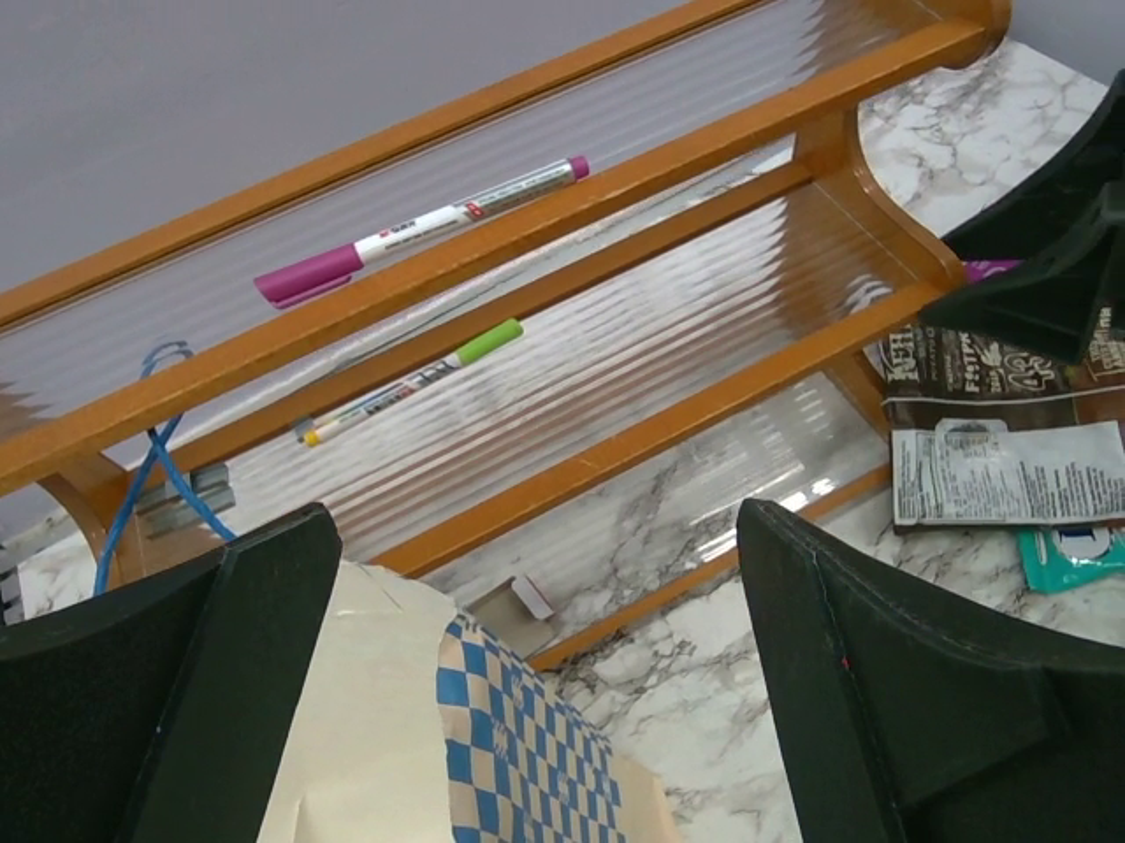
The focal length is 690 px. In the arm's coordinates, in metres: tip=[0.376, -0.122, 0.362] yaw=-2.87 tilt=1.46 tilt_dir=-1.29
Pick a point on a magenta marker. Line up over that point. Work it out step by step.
Magenta marker: pixel (290, 285)
Spot straight below the gripper: (626, 755)
Gap right in the picture ≈ -0.108 m
Gap up in the picture ≈ 0.131 m
Picture right, in the arm's axes = (cos(yaw), sin(yaw)) = (cos(-2.87), sin(-2.87)) = (-0.963, -0.268)
Picture up, in the arm's axes = (-sin(yaw), cos(yaw)) = (0.268, -0.963)
Move = gap right · picture right + gap up · picture up = -0.108 · (-0.963, -0.268) + 0.131 · (0.268, -0.963) = (0.139, -0.097) m
Target = tip + move = (0.376, -0.122) + (0.139, -0.097) = (0.515, -0.219) m
Distance to move = √(0.139² + (-0.097)²) = 0.169 m
Lined up before moving (within 0.02 m)? 0.169 ≥ 0.02, so no
